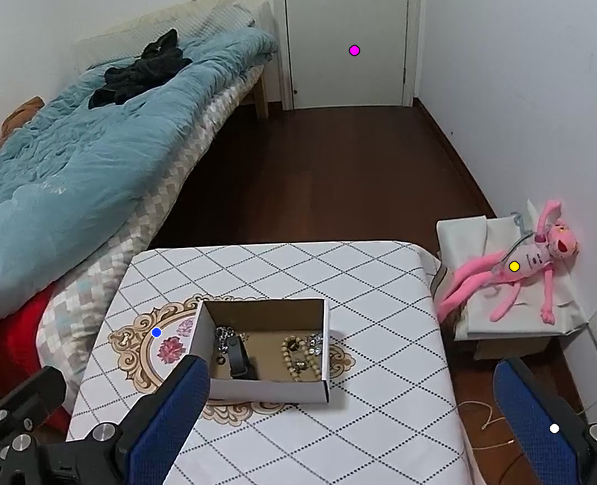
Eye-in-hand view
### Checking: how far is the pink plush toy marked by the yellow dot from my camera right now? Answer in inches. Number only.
30.7

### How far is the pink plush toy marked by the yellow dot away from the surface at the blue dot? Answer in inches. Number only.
33.7

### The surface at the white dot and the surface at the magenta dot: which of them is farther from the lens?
surface at the magenta dot

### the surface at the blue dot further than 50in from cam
No

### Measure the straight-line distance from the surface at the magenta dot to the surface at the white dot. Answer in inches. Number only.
94.5

